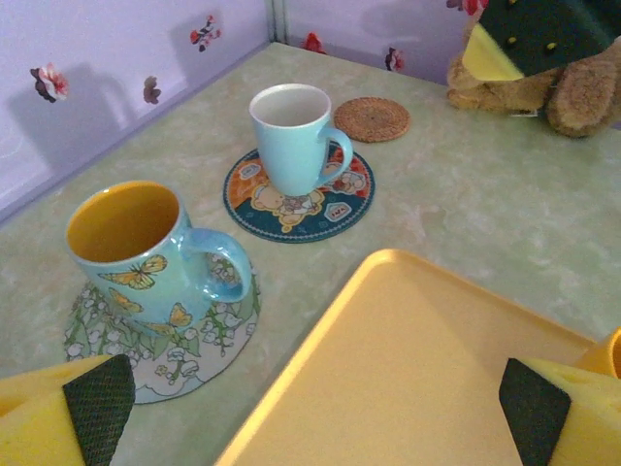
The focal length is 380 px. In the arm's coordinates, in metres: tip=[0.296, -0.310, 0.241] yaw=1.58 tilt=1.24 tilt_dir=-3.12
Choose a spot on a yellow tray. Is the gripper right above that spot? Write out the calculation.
Yellow tray: at (391, 382)
Where the gripper would land: below the picture
Error right in the picture ~ 0.051 m
Error up in the picture ~ 0.074 m
Picture right, in the arm's axes = (cos(yaw), sin(yaw)) = (cos(1.58), sin(1.58)) = (-0.009, 1.000)
Picture up, in the arm's axes = (-sin(yaw), cos(yaw)) = (-1.000, -0.009)
Move = error right * picture right + error up * picture up = 0.051 * (-0.009, 1.000) + 0.074 * (-1.000, -0.009) = (-0.074, 0.050) m
Goal = tip + move = (0.296, -0.310) + (-0.074, 0.050) = (0.222, -0.260) m
Length of the move = sqrt((-0.074)**2 + 0.050**2) = 0.089 m
Lined up (within 0.02 m)? 0.089 >= 0.02, so no
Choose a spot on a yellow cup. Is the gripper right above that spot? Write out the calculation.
Yellow cup: at (603, 358)
Where the gripper would land: below the picture
Error right in the picture ~ 0.163 m
Error up in the picture ~ 0.055 m
Picture right, in the arm's axes = (cos(yaw), sin(yaw)) = (cos(1.58), sin(1.58)) = (-0.009, 1.000)
Picture up, in the arm's axes = (-sin(yaw), cos(yaw)) = (-1.000, -0.009)
Move = error right * picture right + error up * picture up = 0.163 * (-0.009, 1.000) + 0.055 * (-1.000, -0.009) = (-0.056, 0.163) m
Goal = tip + move = (0.296, -0.310) + (-0.056, 0.163) = (0.240, -0.147) m
Length of the move = sqrt((-0.056)**2 + 0.163**2) = 0.172 m
Lined up (within 0.02 m)? 0.172 >= 0.02, so no
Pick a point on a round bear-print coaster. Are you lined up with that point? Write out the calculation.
Round bear-print coaster: at (273, 216)
Where the gripper would land: below the picture
Error right in the picture ~ -0.060 m
Error up in the picture ~ 0.258 m
Picture right, in the arm's axes = (cos(yaw), sin(yaw)) = (cos(1.58), sin(1.58)) = (-0.009, 1.000)
Picture up, in the arm's axes = (-sin(yaw), cos(yaw)) = (-1.000, -0.009)
Move = error right * picture right + error up * picture up = -0.060 * (-0.009, 1.000) + 0.258 * (-1.000, -0.009) = (-0.257, -0.062) m
Goal = tip + move = (0.296, -0.310) + (-0.257, -0.062) = (0.039, -0.372) m
Length of the move = sqrt((-0.257)**2 + (-0.062)**2) = 0.264 m
Lined up (within 0.02 m)? 0.264 >= 0.02, so no
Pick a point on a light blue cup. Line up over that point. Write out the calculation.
Light blue cup: at (289, 114)
Where the gripper would land: below the picture
Error right in the picture ~ -0.038 m
Error up in the picture ~ 0.342 m
Picture right, in the arm's axes = (cos(yaw), sin(yaw)) = (cos(1.58), sin(1.58)) = (-0.009, 1.000)
Picture up, in the arm's axes = (-sin(yaw), cos(yaw)) = (-1.000, -0.009)
Move = error right * picture right + error up * picture up = -0.038 * (-0.009, 1.000) + 0.342 * (-1.000, -0.009) = (-0.342, -0.041) m
Goal = tip + move = (0.296, -0.310) + (-0.342, -0.041) = (-0.046, -0.351) m
Length of the move = sqrt((-0.342)**2 + (-0.041)**2) = 0.344 m
Lined up already (within 0.02 m)? 0.344 >= 0.02, so no
